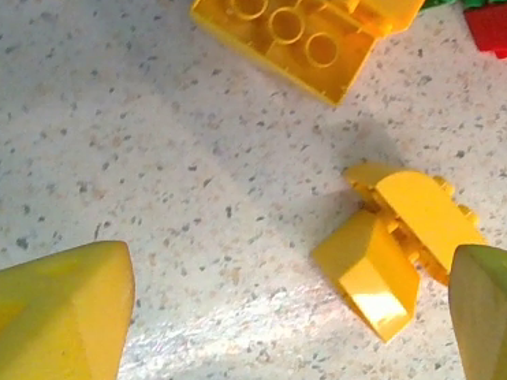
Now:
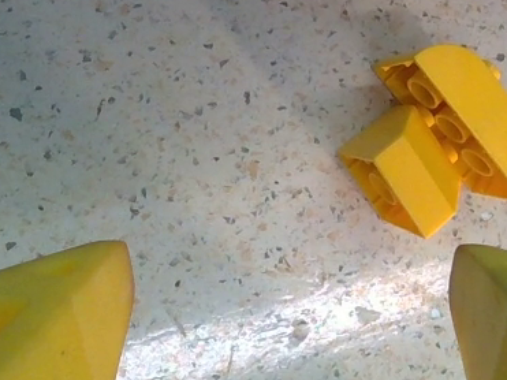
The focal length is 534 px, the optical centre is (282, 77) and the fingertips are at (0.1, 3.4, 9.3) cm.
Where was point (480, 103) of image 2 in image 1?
[432, 218]
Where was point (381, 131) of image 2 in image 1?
[349, 237]
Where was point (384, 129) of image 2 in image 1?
[351, 234]
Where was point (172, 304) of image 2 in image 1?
out of view
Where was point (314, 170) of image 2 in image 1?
[290, 271]
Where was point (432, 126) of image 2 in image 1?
[394, 231]
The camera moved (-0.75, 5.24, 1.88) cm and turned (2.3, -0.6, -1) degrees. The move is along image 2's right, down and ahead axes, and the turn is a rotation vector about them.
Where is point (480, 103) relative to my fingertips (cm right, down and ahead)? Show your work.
In image 1: (432, 218)
Lens distortion: small
Without the rotation = (432, 218) rotated by (-2.3, 0.6, 1) degrees = (437, 244)
Parallax in y = 244 - 103 = 141 px
Pixels from centre = 244 - 77 = 167 px
Depth = (focal length × move down - pixels from centre × move ahead) / parallax = (534 × 5.24 - 167 × 1.88) / 141 = (2798.16 - 313.96) / 141 = 2484.2 / 141 = 17.6 cm
Right of the camera = (x - centre x) × depth / focal length = (480 - 282) × 17.6 / 534 = 6.5 cm
Down from the camera = (y - centre y) × depth / focal length = (103 - 77) × 17.6 / 534 = 0.9 cm
From the fingertips = (right, down, depth) - fingertips = (6.5, 0.9, 17.6) - (0.1, 3.4, 9.3) = (6.4, -2.5, 8.3) cm
Between the fingers? no
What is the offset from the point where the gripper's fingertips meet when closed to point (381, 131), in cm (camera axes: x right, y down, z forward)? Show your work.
In image 1: (349, 237)
Lens distortion: small
Without the rotation = (349, 237) rotated by (-2.3, 0.6, 1) degrees = (353, 262)
Parallax in y = 262 - 131 = 131 px
Pixels from centre = 262 - 77 = 185 px
Depth = (focal length × move down - pixels from centre × move ahead) / parallax = (534 × 5.24 - 185 × 1.88) / 131 = (2798.16 - 347.8) / 131 = 2450.36 / 131 = 18.7 cm
Right of the camera = (x - centre x) × depth / focal length = (381 - 282) × 18.7 / 534 = 3.5 cm
Down from the camera = (y - centre y) × depth / focal length = (131 - 77) × 18.7 / 534 = 1.9 cm
From the fingertips = (right, down, depth) - fingertips = (3.5, 1.9, 18.7) - (0.1, 3.4, 9.3) = (3.4, -1.5, 9.4) cm
Between the fingers? no
